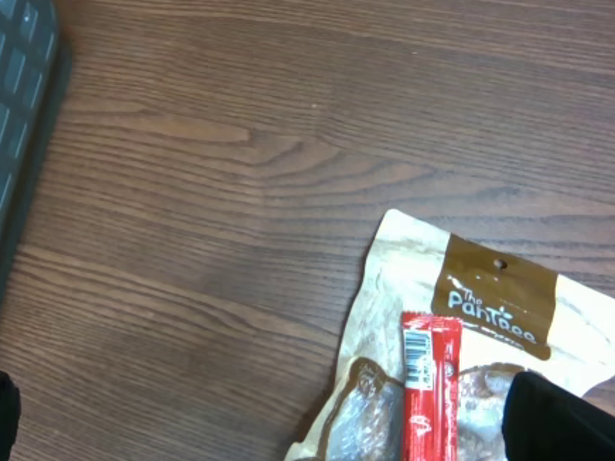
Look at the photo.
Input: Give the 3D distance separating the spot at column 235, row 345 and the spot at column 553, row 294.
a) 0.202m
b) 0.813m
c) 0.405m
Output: a
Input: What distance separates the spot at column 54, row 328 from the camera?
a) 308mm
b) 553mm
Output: a
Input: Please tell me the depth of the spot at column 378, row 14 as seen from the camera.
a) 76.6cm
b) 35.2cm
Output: b
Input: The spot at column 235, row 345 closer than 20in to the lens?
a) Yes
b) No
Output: a
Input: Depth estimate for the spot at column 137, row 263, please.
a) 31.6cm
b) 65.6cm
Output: a
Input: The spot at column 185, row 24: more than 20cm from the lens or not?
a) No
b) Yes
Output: b
